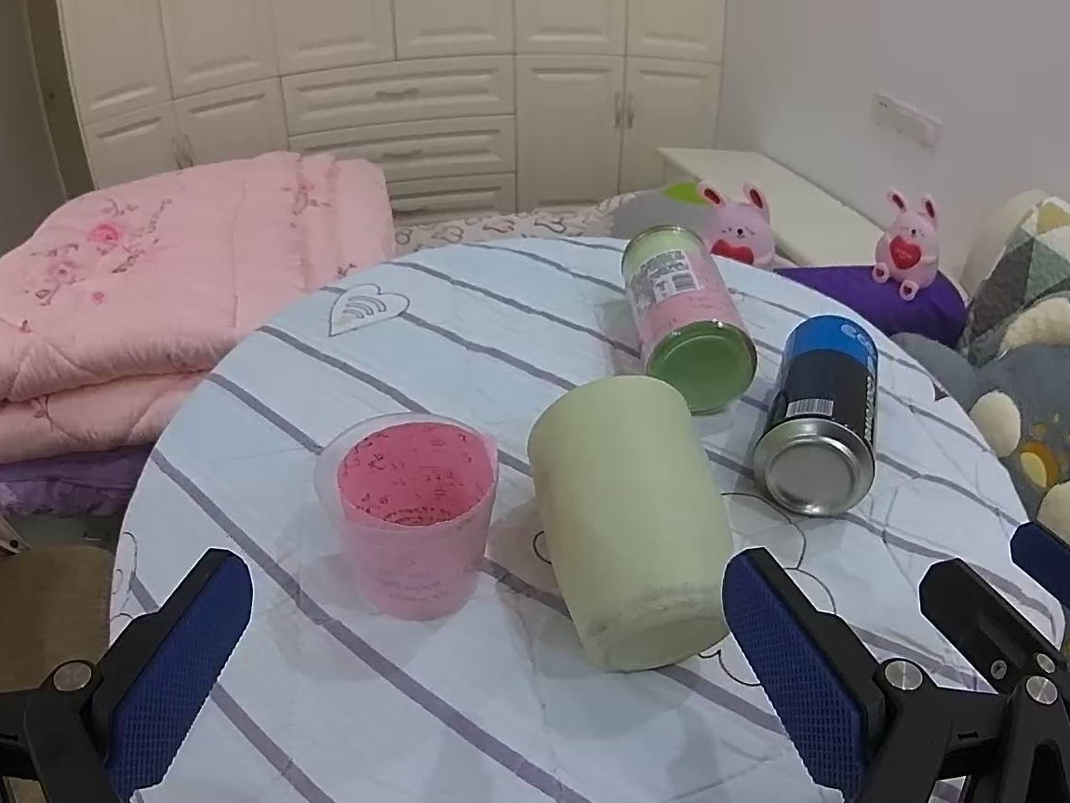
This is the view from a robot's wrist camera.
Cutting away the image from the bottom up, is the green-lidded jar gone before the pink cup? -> No
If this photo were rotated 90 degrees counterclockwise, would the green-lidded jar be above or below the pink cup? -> Above
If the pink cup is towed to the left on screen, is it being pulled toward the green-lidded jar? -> No
